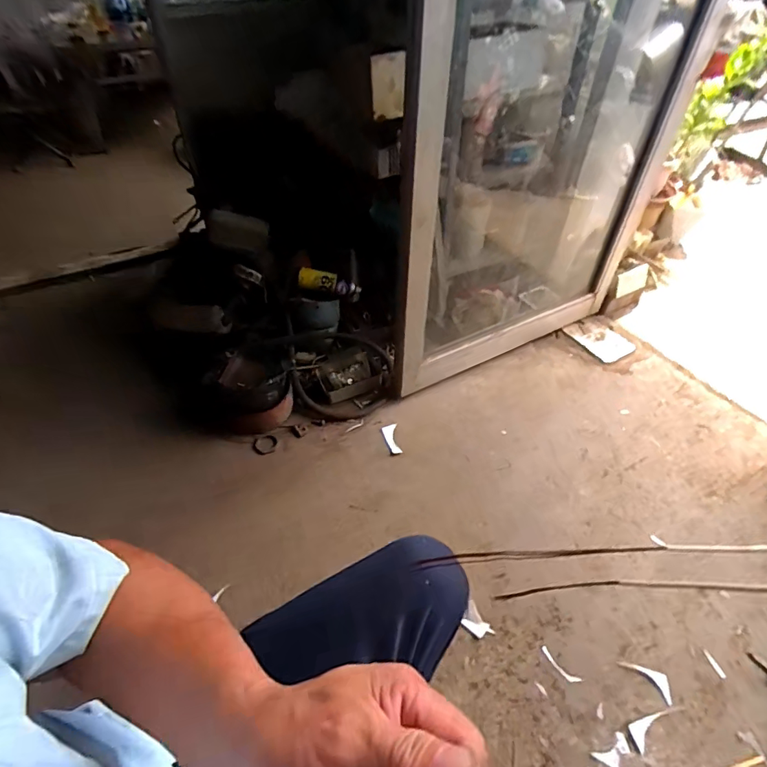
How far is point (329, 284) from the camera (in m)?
1.392
